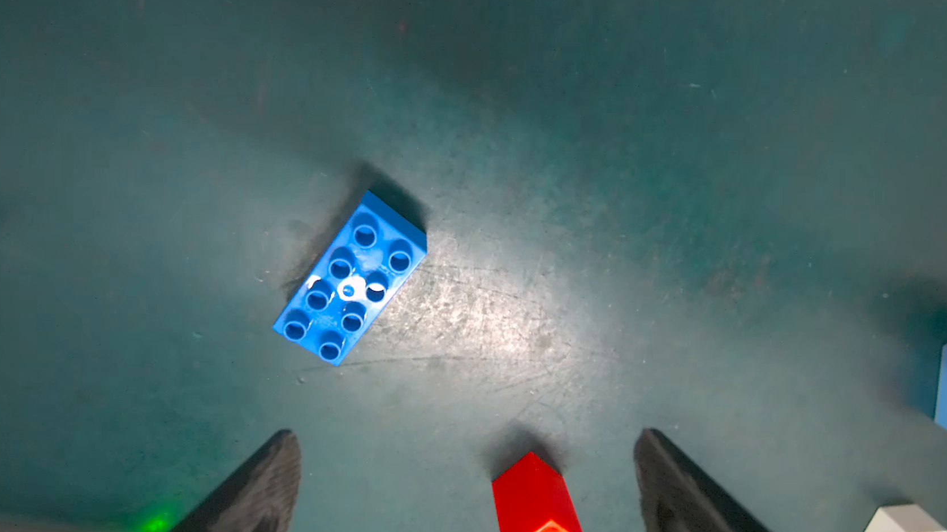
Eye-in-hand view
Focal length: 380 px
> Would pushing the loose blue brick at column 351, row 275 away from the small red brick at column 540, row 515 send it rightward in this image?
No
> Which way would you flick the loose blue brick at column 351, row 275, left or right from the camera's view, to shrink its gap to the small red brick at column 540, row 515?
Right
